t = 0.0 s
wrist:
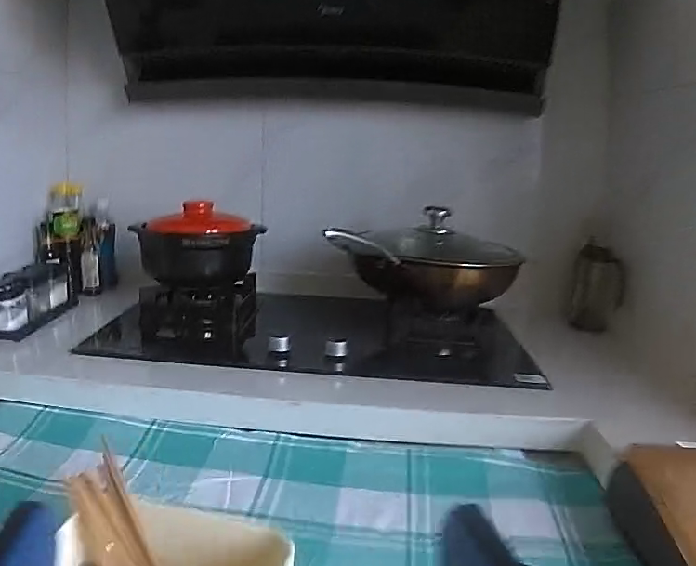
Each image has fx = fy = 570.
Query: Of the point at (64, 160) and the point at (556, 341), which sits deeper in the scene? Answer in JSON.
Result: {"estimate": "point at (64, 160)"}
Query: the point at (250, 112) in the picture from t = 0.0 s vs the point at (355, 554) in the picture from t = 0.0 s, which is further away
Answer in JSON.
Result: {"estimate": "point at (250, 112) in the picture from t = 0.0 s"}
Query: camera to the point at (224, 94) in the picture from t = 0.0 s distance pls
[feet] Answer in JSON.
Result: {"estimate_ft": 4.0}
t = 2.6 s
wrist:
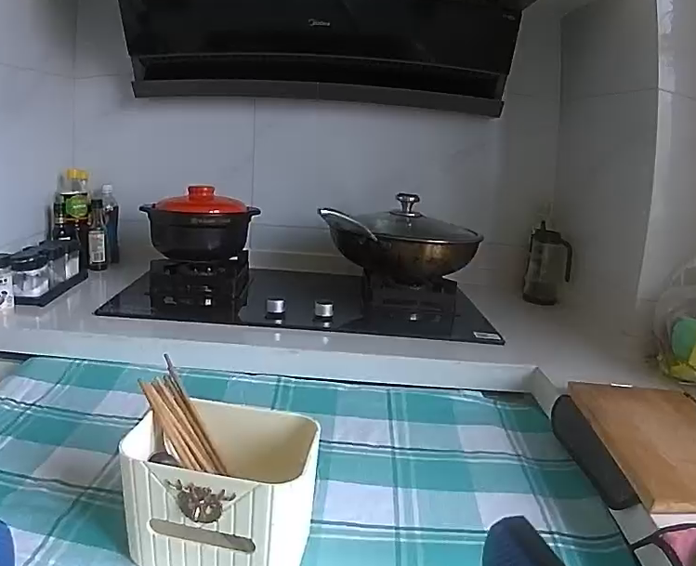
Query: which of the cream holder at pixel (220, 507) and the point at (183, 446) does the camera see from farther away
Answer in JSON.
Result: {"estimate": "point at (183, 446)"}
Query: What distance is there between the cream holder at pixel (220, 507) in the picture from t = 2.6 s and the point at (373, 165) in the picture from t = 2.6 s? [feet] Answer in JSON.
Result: {"estimate_ft": 3.7}
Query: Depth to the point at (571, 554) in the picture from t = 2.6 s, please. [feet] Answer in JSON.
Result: {"estimate_ft": 1.8}
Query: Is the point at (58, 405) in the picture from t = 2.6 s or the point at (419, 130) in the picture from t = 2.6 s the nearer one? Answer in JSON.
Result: {"estimate": "point at (58, 405) in the picture from t = 2.6 s"}
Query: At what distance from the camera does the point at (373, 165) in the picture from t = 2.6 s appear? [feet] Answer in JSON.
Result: {"estimate_ft": 4.7}
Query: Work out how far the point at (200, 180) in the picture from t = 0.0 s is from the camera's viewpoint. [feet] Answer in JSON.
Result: {"estimate_ft": 4.2}
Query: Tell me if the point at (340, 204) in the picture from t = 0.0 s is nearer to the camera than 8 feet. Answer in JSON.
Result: {"estimate": true}
